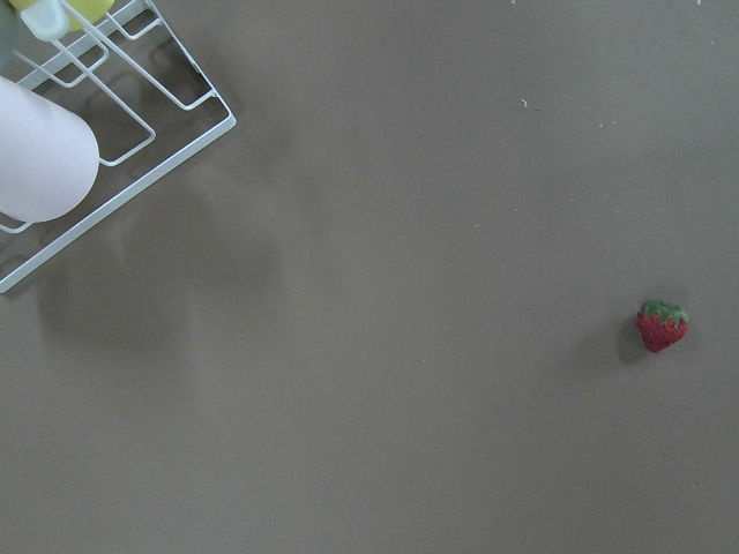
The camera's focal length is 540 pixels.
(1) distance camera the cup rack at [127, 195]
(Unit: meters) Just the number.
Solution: 0.412
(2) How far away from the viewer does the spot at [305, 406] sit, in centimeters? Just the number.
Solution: 38.8
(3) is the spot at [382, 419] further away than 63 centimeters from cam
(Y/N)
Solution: N
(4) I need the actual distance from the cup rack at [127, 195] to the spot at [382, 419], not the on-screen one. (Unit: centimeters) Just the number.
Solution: 25.7
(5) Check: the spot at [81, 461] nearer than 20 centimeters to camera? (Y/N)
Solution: N
